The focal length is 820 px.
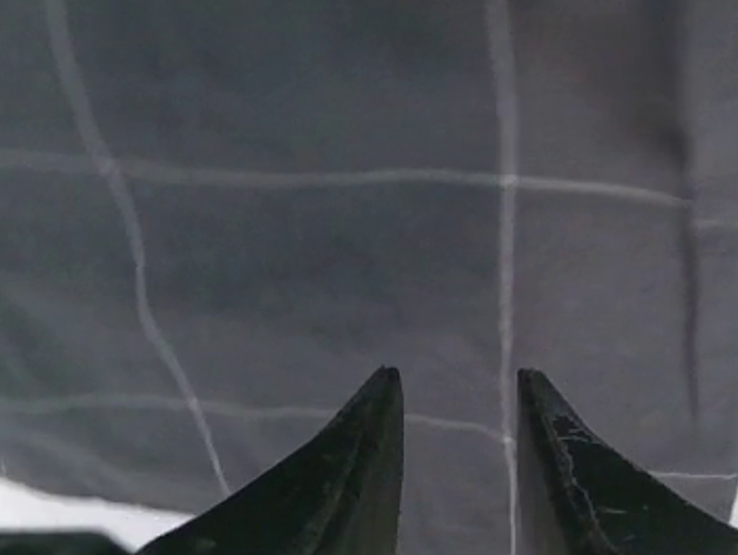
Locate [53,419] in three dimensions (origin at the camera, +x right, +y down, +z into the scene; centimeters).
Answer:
(-11.1, 5.1, 30.6)

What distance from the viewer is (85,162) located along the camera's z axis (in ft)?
0.694

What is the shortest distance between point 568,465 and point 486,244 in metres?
0.101

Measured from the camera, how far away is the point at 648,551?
2.64 inches

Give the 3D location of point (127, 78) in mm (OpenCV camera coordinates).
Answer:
(-54, -45, 191)

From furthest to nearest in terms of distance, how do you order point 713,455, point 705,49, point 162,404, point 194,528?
point 162,404
point 713,455
point 705,49
point 194,528

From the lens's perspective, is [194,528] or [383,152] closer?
[194,528]

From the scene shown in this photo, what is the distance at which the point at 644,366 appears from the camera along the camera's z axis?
202mm

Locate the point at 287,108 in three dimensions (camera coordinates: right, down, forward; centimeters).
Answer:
(-1.7, -3.7, 18.3)

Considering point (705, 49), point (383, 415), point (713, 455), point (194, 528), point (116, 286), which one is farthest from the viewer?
point (116, 286)

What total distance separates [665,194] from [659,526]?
0.107m

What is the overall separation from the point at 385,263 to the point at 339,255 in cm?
1.2

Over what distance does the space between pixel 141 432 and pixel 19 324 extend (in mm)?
56

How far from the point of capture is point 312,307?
0.222 m

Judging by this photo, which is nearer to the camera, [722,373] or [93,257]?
[722,373]

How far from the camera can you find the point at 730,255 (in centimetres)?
17.2

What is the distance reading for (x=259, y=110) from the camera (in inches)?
7.29

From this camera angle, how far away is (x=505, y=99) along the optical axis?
0.166 meters

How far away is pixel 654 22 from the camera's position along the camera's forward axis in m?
0.145

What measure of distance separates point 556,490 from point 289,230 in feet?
0.423

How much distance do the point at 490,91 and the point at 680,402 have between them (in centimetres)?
9.9

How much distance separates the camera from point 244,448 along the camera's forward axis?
282 mm

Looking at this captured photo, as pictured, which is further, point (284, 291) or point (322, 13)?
point (284, 291)
